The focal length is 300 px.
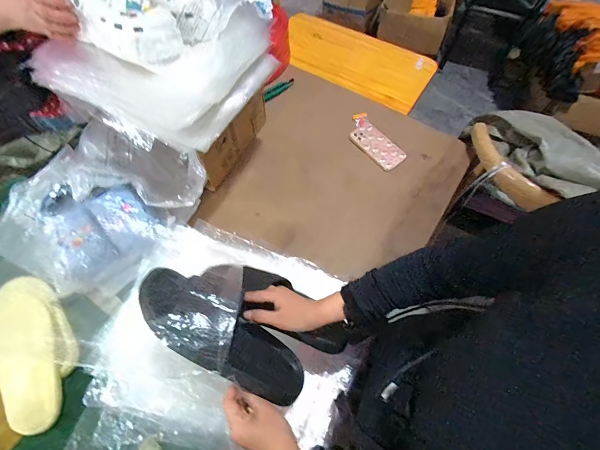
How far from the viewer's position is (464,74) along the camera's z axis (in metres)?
1.57

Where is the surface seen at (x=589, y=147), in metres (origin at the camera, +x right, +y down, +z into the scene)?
(0.626, -0.167, 0.640)

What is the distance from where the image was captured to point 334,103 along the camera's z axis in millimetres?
884

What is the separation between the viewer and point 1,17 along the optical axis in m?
0.54

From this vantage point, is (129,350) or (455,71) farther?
(455,71)

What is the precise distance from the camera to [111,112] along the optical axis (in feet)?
1.91

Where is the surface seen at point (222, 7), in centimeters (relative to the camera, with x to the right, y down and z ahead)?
(-15.2, -43.0, 58.6)

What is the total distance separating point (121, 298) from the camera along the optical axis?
671mm

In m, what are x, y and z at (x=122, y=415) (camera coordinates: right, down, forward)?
(-0.331, 0.355, 0.554)

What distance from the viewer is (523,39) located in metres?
1.31

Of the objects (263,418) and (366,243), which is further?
(366,243)

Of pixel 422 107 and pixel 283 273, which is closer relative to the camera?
pixel 283 273

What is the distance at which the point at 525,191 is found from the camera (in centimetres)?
70.0

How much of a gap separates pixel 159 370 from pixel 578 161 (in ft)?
3.15

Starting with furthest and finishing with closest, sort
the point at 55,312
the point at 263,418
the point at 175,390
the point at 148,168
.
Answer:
1. the point at 148,168
2. the point at 55,312
3. the point at 175,390
4. the point at 263,418

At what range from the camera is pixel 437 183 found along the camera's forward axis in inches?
30.32

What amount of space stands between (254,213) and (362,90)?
522 millimetres

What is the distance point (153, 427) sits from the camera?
52.9 centimetres

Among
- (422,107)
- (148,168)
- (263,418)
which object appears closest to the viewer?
(263,418)

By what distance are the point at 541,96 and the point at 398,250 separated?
1.30 metres

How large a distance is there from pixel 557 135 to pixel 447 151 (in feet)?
0.74

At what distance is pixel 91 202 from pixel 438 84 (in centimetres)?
171.0

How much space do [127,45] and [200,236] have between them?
1.266ft
